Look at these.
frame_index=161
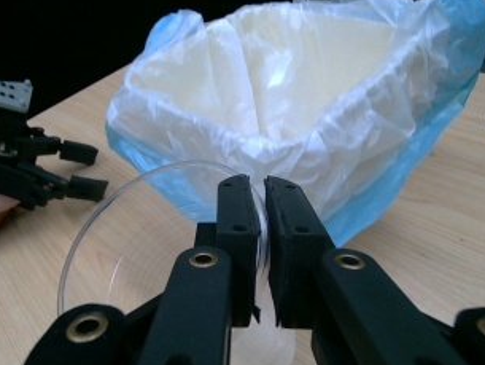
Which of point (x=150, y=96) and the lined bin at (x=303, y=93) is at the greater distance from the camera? Comparing point (x=150, y=96) with the lined bin at (x=303, y=93), the object at greater depth is the lined bin at (x=303, y=93).
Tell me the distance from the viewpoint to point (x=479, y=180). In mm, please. Point (x=479, y=180) is at a depth of 319 mm.
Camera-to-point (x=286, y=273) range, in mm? In this image, the depth of point (x=286, y=273) is roughly 79 mm.
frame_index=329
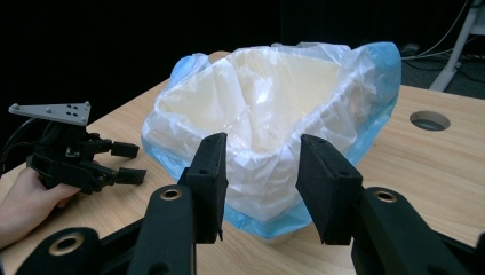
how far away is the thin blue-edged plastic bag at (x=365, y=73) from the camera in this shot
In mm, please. Seen from the camera, the thin blue-edged plastic bag at (x=365, y=73) lies at a depth of 217 mm.
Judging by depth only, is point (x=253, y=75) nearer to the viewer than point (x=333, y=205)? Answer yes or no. No.
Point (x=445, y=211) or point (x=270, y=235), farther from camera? In terms of distance to the camera, between point (x=445, y=211) and point (x=270, y=235) the larger belongs to point (x=445, y=211).
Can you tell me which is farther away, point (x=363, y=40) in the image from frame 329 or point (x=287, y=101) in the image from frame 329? Checking point (x=363, y=40) in the image from frame 329 against point (x=287, y=101) in the image from frame 329, the farther from the camera turns out to be point (x=363, y=40) in the image from frame 329.
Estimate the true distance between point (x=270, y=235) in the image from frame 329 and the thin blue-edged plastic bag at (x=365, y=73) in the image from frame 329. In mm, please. Point (x=270, y=235) in the image from frame 329 and the thin blue-edged plastic bag at (x=365, y=73) in the image from frame 329 sit about 158 mm from each other.
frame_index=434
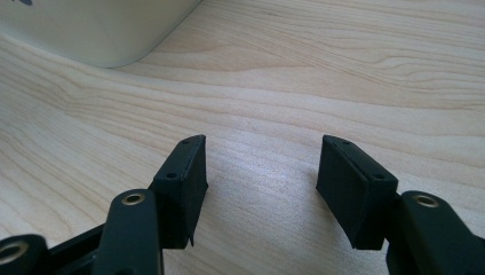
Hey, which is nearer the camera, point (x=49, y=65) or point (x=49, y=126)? Between point (x=49, y=65) and point (x=49, y=126), the lens is nearest to point (x=49, y=126).
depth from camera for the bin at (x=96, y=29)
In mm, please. The camera sees the bin at (x=96, y=29) at a depth of 133 mm.
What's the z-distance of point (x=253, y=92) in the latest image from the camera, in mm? Relative to the camera, point (x=253, y=92) in the latest image sits at a depth of 139 mm.
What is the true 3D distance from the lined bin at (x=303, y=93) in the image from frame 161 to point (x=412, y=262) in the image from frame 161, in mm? Going straight from the lined bin at (x=303, y=93) in the image from frame 161 to point (x=412, y=262) in the image from frame 161 covers 166 mm.
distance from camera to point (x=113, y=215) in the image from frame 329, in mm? The estimated depth of point (x=113, y=215) in the image from frame 329 from the camera is 339 mm.
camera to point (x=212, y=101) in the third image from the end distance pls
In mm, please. The z-distance from the camera to point (x=212, y=101) in the third image from the end is 299 mm.
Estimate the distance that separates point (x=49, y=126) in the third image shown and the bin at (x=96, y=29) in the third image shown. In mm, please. The real-world distance between point (x=49, y=126) in the third image shown and the bin at (x=96, y=29) in the third image shown is approximately 58 mm.
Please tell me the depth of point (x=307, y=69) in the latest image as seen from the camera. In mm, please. The estimated depth of point (x=307, y=69) in the latest image from the camera is 147 mm.
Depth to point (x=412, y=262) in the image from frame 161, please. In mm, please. As far as I can tell, point (x=412, y=262) in the image from frame 161 is 271 mm from the camera.
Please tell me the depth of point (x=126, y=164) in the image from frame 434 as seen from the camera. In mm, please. The depth of point (x=126, y=164) in the image from frame 434 is 119 mm.
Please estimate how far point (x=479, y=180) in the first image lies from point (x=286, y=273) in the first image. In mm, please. The distance from point (x=479, y=180) in the first image to point (x=286, y=273) in the first image is 315 mm.
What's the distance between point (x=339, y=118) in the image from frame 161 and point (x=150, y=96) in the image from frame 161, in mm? The real-world distance between point (x=339, y=118) in the image from frame 161 and point (x=150, y=96) in the image from frame 161 is approximately 118 mm.
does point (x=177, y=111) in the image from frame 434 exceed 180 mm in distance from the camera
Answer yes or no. No.
